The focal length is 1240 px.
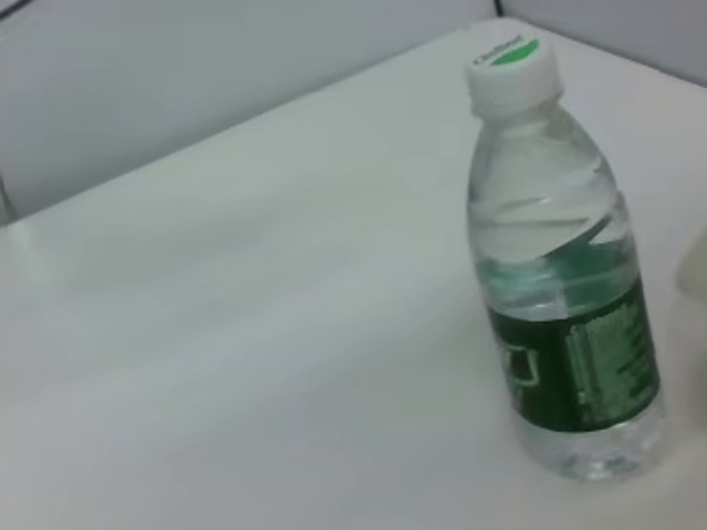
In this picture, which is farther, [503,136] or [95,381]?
[95,381]

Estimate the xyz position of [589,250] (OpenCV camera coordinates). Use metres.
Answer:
(0.084, -0.005, 0.449)

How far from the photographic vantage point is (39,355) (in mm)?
697

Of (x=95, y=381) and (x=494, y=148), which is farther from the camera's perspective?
(x=95, y=381)

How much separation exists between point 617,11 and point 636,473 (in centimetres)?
40.7

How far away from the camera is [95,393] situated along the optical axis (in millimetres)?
647

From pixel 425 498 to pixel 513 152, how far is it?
15.7cm

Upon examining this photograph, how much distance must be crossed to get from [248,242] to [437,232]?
0.396 feet

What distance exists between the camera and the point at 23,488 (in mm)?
594

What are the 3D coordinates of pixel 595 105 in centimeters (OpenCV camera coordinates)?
(15.2, -10.1, 78.7)

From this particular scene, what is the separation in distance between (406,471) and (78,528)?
0.15 metres

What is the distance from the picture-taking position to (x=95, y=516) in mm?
562

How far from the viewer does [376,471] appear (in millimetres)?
540

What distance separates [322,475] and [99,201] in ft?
1.23

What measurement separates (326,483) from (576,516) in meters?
0.11

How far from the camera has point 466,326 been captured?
24.23 inches

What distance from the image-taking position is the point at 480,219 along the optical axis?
459 millimetres

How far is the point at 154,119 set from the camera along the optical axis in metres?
0.90

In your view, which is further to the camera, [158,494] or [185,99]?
[185,99]

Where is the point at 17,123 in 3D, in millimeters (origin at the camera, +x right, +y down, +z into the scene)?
(-235, -99, 854)

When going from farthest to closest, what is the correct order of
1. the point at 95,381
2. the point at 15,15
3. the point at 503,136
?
the point at 15,15 → the point at 95,381 → the point at 503,136

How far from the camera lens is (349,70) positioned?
941 millimetres

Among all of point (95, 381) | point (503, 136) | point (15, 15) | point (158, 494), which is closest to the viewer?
point (503, 136)
